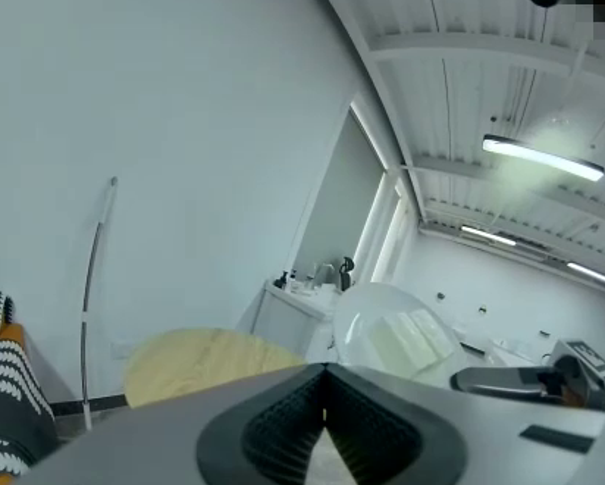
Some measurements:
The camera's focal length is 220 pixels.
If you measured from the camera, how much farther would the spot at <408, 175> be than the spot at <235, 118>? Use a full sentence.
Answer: How much farther the spot at <408, 175> is than the spot at <235, 118> from the camera: 228 centimeters.
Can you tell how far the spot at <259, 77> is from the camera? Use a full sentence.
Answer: The photo places the spot at <259, 77> at a depth of 102 centimeters.
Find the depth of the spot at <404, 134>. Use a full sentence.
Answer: The depth at the spot at <404, 134> is 231 centimeters.
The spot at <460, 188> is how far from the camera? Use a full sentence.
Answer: As far as I can tell, the spot at <460, 188> is 309 centimeters from the camera.
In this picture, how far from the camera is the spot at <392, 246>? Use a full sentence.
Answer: In this image, the depth of the spot at <392, 246> is roughly 381 centimeters.
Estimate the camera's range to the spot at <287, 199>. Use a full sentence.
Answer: The depth at the spot at <287, 199> is 143 centimeters.
